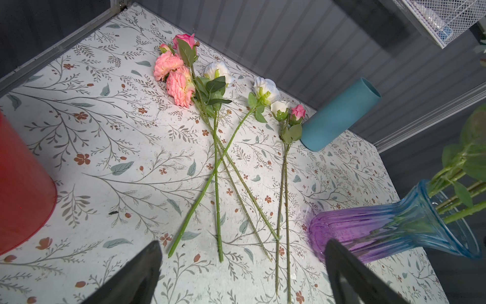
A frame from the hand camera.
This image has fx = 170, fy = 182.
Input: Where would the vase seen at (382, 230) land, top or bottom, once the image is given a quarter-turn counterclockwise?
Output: Top
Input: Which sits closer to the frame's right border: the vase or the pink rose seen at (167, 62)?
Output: The vase
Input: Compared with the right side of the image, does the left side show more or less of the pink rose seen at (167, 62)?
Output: More
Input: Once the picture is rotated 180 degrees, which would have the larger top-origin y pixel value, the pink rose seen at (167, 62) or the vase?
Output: The pink rose
